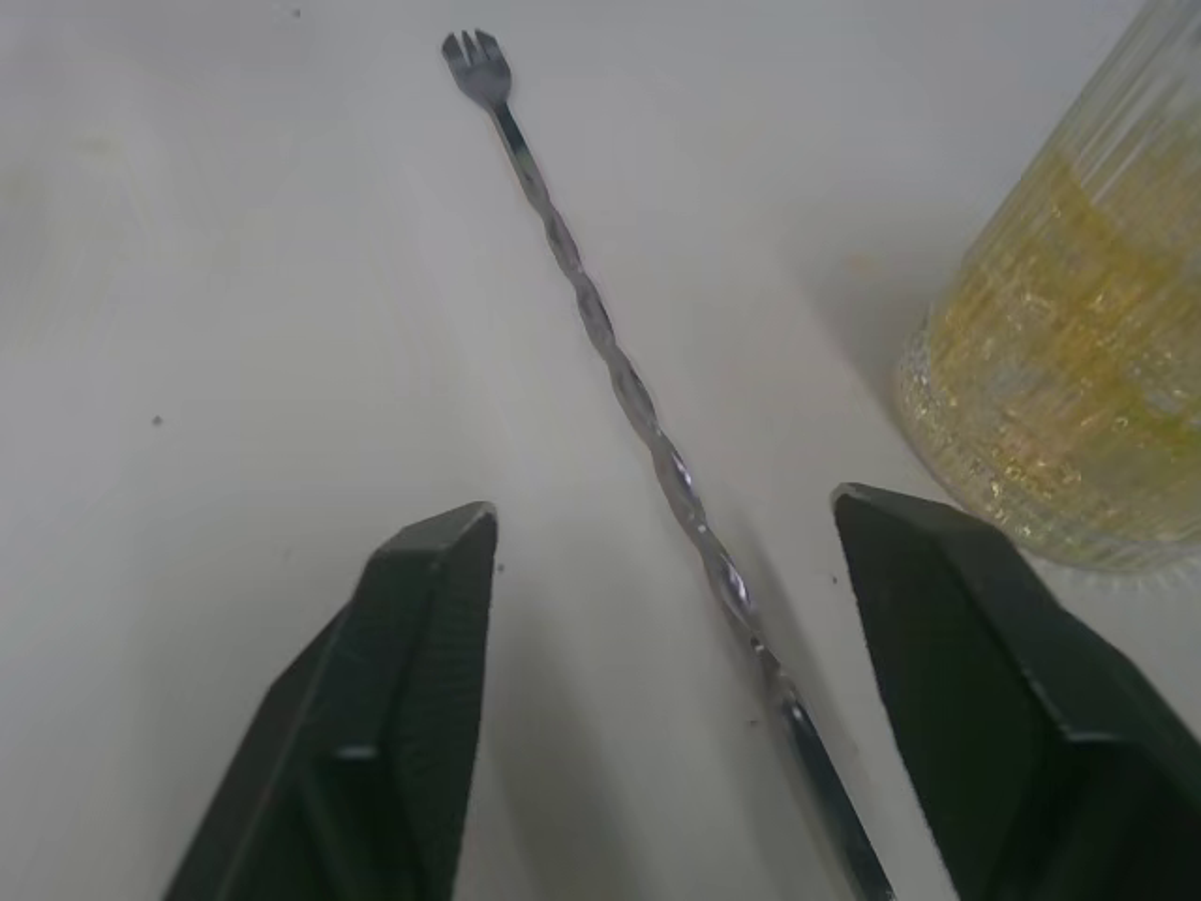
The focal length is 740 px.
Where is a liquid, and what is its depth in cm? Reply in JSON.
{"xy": [1048, 385], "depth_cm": 11.6}
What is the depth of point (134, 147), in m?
0.156
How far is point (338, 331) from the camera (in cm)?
13.6
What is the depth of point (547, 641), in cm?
10.7
